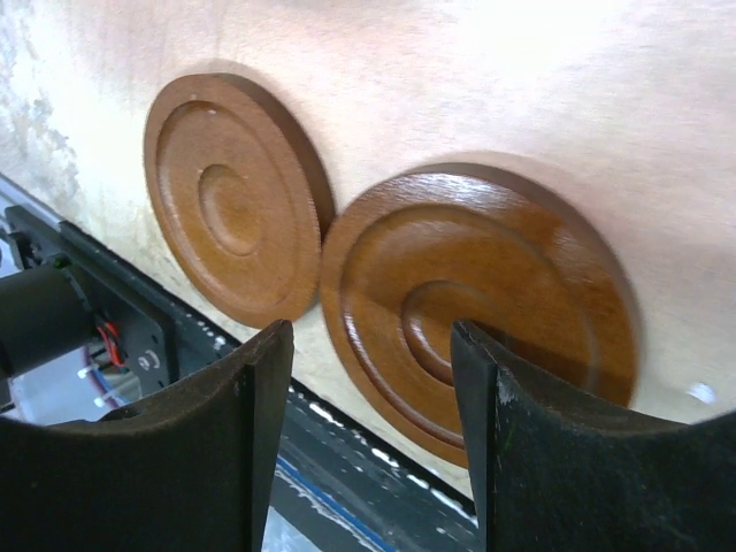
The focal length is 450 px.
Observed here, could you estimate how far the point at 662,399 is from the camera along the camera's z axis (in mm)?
126

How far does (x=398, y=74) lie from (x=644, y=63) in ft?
0.212

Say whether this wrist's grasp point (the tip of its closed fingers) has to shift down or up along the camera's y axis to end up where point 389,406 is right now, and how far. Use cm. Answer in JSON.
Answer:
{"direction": "down", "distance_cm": 3.3}

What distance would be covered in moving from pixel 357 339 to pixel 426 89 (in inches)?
3.65

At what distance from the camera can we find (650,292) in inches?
4.62

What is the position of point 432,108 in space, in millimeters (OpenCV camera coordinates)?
(17, -51, 132)

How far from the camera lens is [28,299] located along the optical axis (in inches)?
10.95

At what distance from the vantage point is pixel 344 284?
0.167 meters

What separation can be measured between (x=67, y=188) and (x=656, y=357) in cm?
34.1

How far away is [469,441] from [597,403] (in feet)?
0.163

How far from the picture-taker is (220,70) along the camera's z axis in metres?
0.175

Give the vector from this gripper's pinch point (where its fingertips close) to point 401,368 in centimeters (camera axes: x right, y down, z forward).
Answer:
(1.1, 1.6, 1.8)

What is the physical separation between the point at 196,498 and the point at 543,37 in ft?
0.401

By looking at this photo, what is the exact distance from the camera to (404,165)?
0.474 feet

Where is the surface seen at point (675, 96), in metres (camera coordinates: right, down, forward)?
(0.066, -0.041, 0.099)

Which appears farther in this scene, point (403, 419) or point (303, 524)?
point (303, 524)

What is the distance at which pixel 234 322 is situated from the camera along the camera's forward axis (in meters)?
0.242

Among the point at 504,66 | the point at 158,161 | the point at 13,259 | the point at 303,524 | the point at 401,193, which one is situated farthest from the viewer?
the point at 13,259

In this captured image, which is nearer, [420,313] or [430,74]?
[430,74]

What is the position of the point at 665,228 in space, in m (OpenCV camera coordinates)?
(0.071, -0.013, 0.110)

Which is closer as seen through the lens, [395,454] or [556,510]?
[556,510]

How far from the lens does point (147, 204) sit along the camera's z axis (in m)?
0.246

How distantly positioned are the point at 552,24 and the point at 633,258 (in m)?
0.061

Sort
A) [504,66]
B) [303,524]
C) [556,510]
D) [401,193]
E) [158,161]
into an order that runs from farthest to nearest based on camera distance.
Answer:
[303,524]
[158,161]
[401,193]
[504,66]
[556,510]

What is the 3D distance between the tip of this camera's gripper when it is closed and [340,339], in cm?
3.3

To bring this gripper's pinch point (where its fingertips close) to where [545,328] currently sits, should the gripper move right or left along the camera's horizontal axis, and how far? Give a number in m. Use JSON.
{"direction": "right", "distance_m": 0.050}

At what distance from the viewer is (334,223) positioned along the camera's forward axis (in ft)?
0.517
